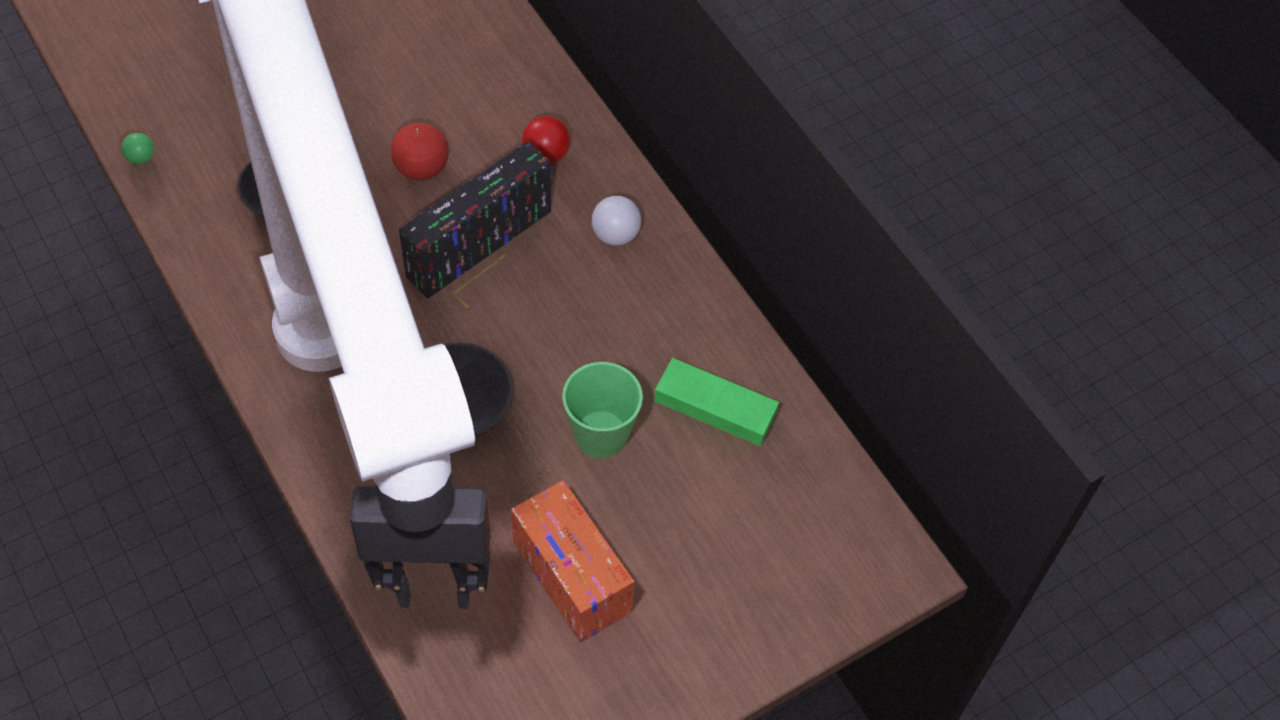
The box near x=572, y=561 to the ball near x=548, y=137, how far in m? Number only.
0.55
How much distance separates the camera from the ball near x=548, y=137 in m? Number only.
1.94
Give the range difference of the point at x=1218, y=368 relative to the point at x=497, y=422. Use m. Number only.
1.08
Next: the point at x=371, y=326 or the point at x=626, y=415, which is closer to the camera?
point at x=371, y=326
